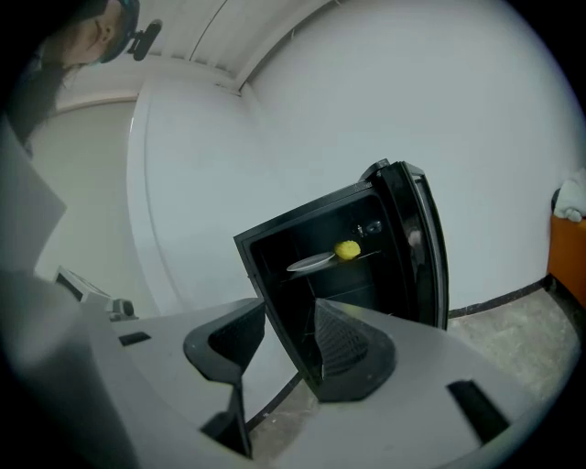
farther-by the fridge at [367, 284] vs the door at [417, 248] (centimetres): 34.4
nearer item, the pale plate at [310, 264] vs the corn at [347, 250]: corn
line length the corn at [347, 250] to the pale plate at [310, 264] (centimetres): 14.1
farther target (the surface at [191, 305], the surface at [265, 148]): surface at [265, 148]
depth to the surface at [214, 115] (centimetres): 82.2
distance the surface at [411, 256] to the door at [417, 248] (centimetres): 1.8
